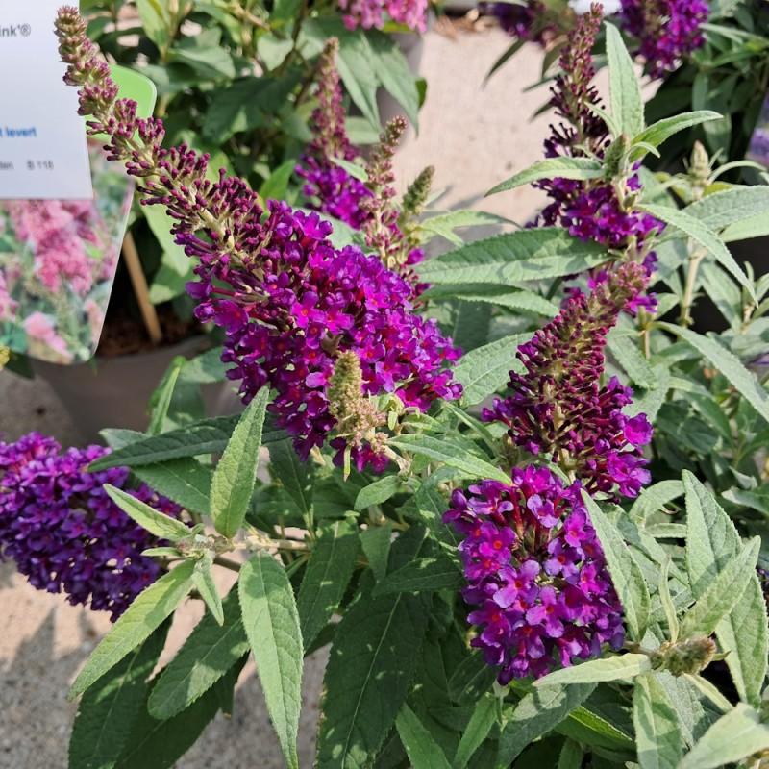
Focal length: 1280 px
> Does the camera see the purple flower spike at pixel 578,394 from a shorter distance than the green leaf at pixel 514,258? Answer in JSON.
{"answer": true}
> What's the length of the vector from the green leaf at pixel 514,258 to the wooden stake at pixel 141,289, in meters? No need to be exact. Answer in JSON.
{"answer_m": 0.40}
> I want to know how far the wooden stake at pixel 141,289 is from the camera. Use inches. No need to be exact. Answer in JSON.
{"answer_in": 39}
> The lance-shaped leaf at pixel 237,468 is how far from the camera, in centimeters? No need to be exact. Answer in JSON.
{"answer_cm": 57}
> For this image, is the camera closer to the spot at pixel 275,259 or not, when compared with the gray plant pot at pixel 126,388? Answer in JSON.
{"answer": true}
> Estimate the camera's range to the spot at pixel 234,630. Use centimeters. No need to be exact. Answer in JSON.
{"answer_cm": 64}
